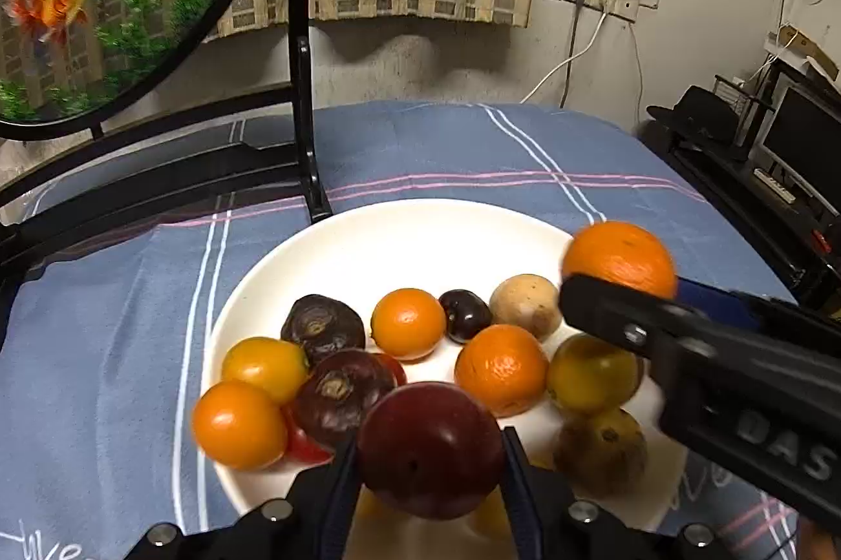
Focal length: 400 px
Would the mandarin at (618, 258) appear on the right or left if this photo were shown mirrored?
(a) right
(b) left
b
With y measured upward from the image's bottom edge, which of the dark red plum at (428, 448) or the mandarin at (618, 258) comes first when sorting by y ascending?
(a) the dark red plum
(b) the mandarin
a
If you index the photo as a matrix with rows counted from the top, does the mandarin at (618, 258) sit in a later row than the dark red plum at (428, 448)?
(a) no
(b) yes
a
